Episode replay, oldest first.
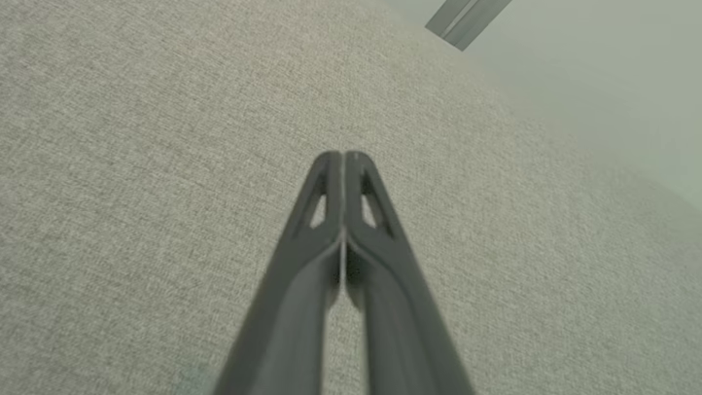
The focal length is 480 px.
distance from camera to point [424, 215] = 262 millimetres
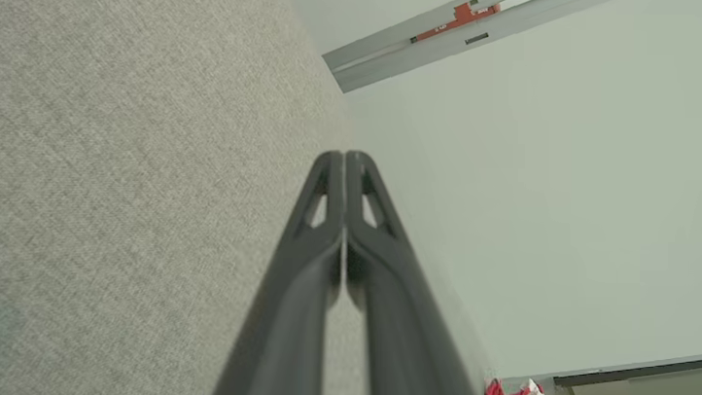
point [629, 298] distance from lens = 1017 millimetres
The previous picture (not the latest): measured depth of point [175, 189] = 191 millimetres
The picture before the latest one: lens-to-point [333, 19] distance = 330 millimetres
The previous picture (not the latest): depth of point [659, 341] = 322 millimetres
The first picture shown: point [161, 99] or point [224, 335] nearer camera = point [224, 335]
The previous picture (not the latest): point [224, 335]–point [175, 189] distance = 61 millimetres
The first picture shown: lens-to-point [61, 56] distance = 194 millimetres
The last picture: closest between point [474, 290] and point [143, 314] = point [143, 314]
